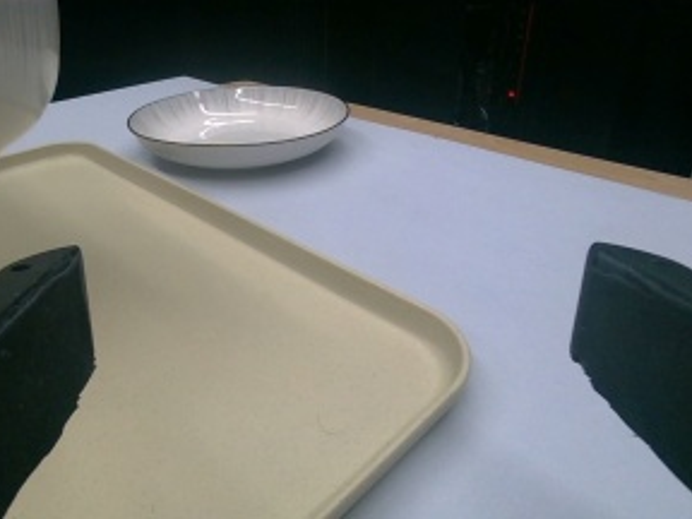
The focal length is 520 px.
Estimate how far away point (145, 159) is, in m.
0.423
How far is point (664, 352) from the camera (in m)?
0.076
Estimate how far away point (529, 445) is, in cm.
17.5
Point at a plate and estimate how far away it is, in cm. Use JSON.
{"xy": [239, 121], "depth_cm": 48.5}
